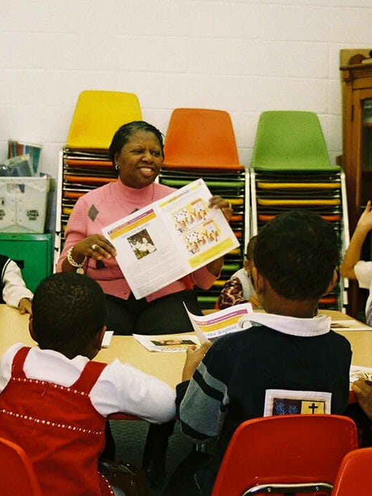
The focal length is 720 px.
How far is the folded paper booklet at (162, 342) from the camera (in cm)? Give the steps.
Edges: (137, 342), (198, 342)
Actual span ≈ 19.2 cm
Span in pixels = 198 − 137 = 61 px
Distance = focal length × actual span ÷ span in pixels = 720 × 19.2 ÷ 61 = 226.6 cm
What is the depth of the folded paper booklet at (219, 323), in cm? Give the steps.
Edges: (189, 319), (253, 311)
Actual span ≈ 18.7 cm
Span in pixels = √((253 − 189)² + (319 − 311)²) = 64 px
Distance = focal length × actual span ÷ span in pixels = 720 × 18.7 ÷ 64 = 210.4 cm
